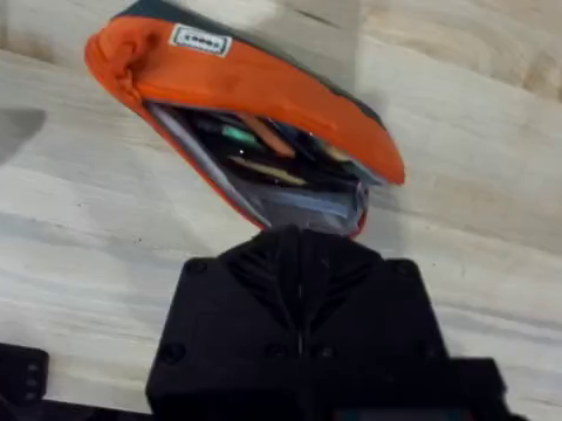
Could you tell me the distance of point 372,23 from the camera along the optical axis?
317 millimetres

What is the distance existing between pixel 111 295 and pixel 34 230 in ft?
0.298

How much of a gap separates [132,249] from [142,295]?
2.07 inches

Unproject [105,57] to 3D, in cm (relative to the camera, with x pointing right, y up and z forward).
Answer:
(-10.3, 9.0, 25.4)

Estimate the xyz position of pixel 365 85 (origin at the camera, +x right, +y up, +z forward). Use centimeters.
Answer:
(6.8, 10.0, 33.8)

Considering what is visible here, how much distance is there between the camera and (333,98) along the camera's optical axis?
27.9 centimetres

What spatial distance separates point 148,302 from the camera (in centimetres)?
42.7

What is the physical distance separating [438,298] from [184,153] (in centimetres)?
31.2

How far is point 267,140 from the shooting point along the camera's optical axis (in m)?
0.321

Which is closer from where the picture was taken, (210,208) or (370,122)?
(370,122)

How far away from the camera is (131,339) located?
0.447 meters

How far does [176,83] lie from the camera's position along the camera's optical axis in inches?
9.68

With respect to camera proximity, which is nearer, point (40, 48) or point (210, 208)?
point (40, 48)

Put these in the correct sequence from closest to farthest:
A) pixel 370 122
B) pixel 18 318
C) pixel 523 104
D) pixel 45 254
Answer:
pixel 370 122
pixel 523 104
pixel 45 254
pixel 18 318

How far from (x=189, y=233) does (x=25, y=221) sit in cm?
14.0

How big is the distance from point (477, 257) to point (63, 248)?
15.44 inches

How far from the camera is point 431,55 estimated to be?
12.97 inches

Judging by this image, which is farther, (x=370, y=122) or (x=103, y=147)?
(x=103, y=147)

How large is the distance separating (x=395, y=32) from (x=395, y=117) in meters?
0.067

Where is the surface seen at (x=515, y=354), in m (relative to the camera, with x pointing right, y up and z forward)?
(0.270, -0.166, 0.484)

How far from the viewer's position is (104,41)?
0.266 m

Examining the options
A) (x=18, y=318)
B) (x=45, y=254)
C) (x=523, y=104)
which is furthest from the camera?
(x=18, y=318)

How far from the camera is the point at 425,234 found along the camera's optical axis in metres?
0.405
